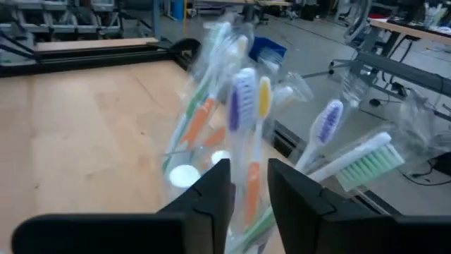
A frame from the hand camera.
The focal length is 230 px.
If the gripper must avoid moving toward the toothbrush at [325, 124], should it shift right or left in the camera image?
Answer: Left
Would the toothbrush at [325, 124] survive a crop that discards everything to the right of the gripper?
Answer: No
